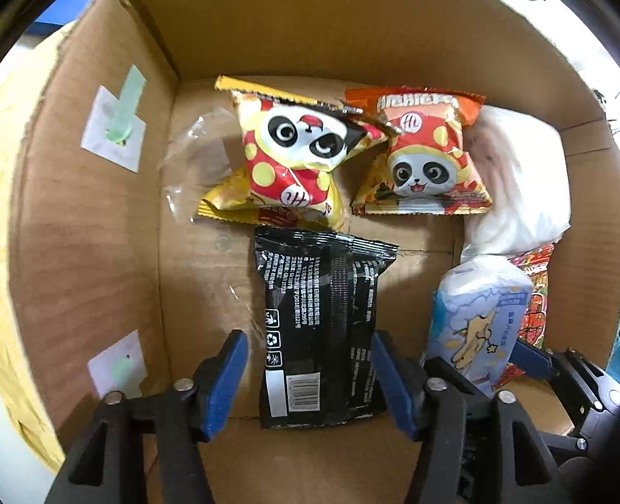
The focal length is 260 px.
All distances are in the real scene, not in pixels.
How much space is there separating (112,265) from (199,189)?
6.0cm

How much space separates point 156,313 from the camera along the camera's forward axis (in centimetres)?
12.9

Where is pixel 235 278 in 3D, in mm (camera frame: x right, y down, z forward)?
(-39, 14, 130)

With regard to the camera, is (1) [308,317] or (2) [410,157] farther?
(1) [308,317]

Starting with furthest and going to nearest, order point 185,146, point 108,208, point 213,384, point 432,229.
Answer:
point 432,229 > point 185,146 > point 108,208 > point 213,384

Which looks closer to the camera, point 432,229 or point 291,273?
point 291,273

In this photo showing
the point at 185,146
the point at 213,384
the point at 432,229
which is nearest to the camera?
the point at 213,384

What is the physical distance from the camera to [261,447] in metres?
0.12

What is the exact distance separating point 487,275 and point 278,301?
0.11 m

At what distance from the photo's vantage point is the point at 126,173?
0.336ft

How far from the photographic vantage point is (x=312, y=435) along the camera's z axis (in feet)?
0.44

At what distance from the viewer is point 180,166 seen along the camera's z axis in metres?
0.12

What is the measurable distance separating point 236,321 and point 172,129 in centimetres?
11.6

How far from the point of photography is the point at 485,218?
0.11m

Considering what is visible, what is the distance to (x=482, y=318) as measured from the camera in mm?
101

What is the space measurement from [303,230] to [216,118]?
8.1cm

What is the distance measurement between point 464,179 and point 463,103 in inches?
1.55

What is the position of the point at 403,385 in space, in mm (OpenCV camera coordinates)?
(31, 44, 73)

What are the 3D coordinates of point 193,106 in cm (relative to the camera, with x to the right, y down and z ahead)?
(-6.7, -8.5, 12.0)

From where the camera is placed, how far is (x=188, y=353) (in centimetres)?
12.9

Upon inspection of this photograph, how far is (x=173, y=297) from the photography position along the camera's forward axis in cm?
12.6

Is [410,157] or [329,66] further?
[329,66]

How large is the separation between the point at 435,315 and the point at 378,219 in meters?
0.06
